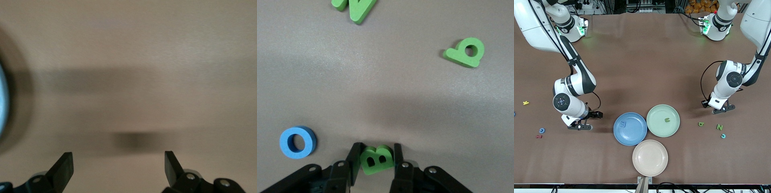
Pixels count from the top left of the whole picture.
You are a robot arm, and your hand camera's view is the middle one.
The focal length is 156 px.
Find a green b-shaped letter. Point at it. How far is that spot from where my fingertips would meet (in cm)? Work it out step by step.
Where the fingertips would meet: pixel (376, 157), depth: about 16.4 cm
Green b-shaped letter: pixel (465, 51), depth: about 14.6 cm
Forward = object depth - fingertip depth = 14.6 - 16.4 = -1.8 cm
Right of the fingertips: about 8.5 cm
Down from the fingertips: about -10.6 cm
Distance = sqrt(forward^2 + right^2 + down^2) = sqrt((-1.8)^2 + 8.5^2 + (-10.6)^2) = 13.7 cm
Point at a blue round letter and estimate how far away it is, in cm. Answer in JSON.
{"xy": [298, 141], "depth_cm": 15.6}
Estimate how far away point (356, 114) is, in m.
0.15
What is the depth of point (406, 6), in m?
0.14
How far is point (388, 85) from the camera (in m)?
0.15
